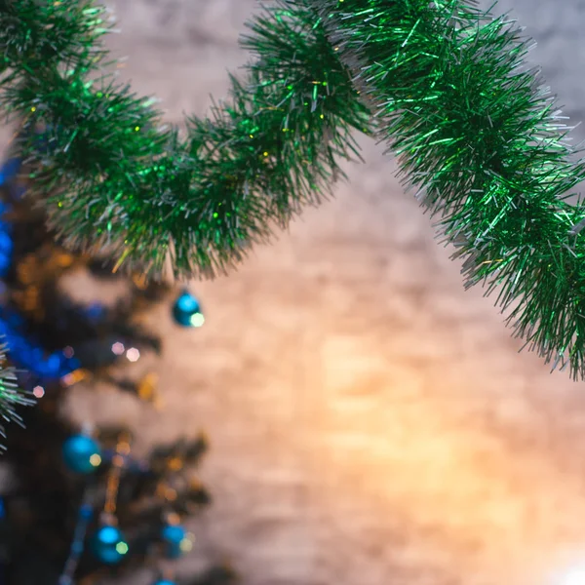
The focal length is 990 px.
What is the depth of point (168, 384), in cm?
165.1
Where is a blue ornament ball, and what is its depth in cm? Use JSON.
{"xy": [109, 545], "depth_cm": 142.3}
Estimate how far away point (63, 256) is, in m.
1.478
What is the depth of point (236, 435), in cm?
164.9
